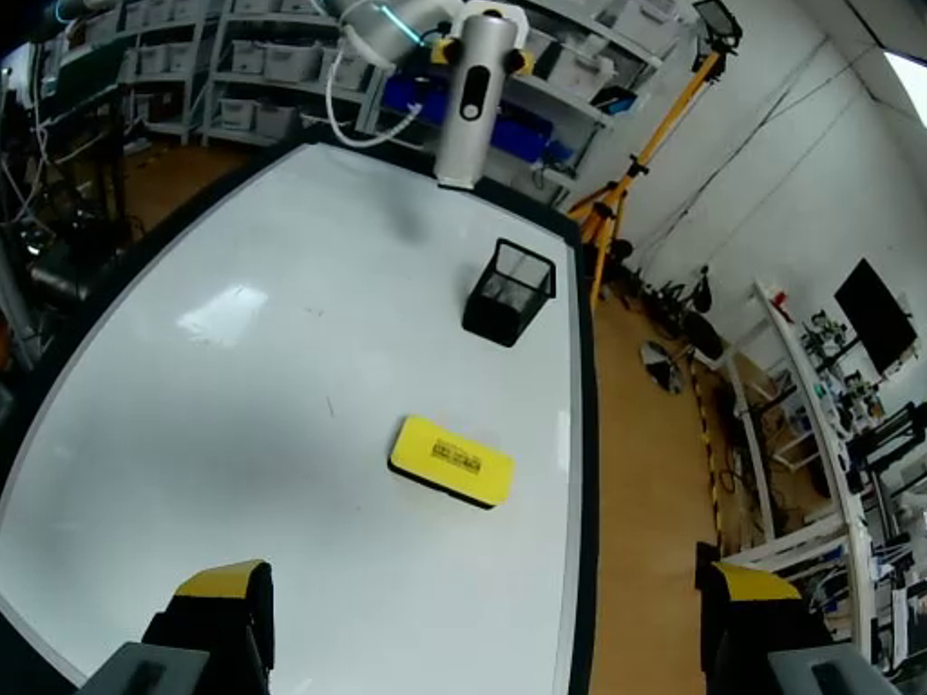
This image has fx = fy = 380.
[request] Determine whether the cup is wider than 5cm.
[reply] Yes
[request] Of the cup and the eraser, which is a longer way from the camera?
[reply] The cup
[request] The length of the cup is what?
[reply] 12.4cm
